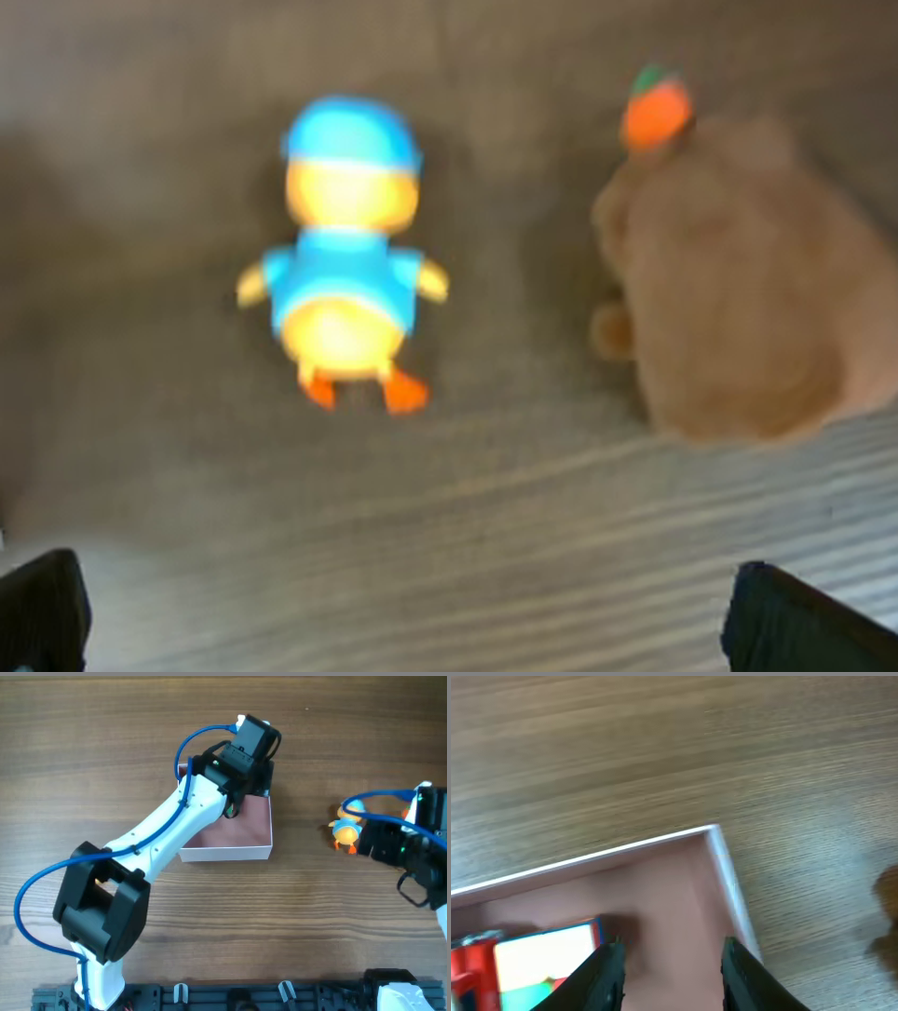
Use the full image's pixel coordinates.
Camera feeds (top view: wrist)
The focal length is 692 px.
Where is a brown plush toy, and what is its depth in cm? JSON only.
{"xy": [765, 281], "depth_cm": 19.5}
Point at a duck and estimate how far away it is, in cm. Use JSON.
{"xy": [345, 252], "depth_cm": 25.3}
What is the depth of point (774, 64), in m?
0.28
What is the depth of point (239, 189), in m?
0.30
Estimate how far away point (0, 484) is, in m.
0.29
